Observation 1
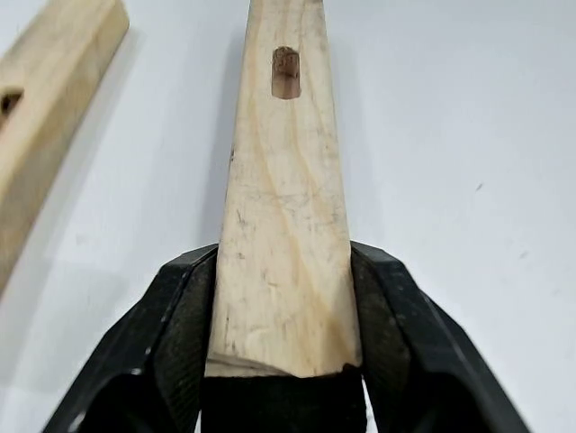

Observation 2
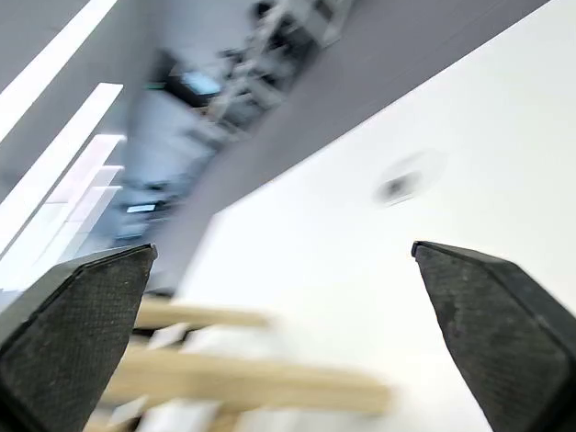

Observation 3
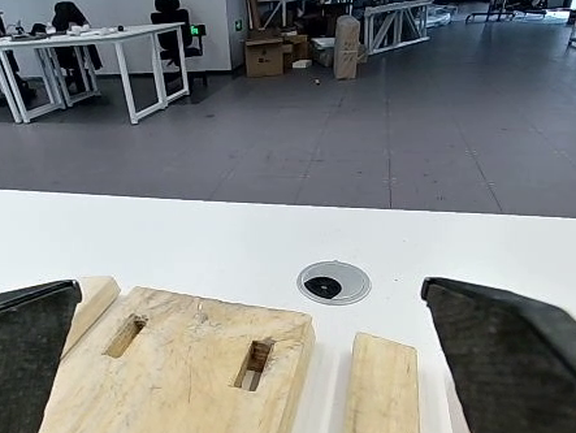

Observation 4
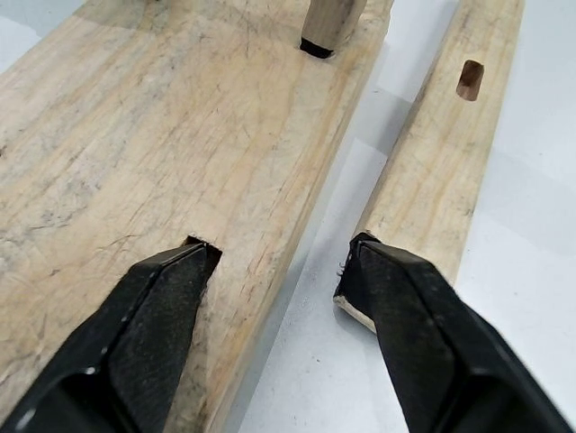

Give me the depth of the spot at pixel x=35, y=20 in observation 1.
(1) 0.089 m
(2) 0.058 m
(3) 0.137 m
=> 3
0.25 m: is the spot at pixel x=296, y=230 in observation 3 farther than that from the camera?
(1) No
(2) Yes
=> 2
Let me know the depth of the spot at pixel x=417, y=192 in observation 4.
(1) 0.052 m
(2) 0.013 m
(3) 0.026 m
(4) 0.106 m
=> 4
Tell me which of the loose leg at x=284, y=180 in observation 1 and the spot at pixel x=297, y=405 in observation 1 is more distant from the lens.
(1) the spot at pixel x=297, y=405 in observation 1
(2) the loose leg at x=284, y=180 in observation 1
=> 2
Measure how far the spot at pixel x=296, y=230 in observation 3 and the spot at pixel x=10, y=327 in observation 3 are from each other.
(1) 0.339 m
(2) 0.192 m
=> 1
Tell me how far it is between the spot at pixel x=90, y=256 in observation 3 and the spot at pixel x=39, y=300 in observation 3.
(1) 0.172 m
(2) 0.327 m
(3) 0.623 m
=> 2
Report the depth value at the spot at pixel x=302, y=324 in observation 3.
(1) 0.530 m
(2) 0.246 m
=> 2
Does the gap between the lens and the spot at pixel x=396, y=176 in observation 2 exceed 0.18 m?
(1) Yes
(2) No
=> 1
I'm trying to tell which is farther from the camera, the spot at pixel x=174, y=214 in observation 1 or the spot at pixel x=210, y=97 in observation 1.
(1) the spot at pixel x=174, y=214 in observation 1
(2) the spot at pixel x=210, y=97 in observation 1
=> 2
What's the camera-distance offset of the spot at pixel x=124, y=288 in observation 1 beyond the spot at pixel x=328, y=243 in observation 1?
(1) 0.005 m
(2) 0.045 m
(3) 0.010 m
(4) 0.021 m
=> 4
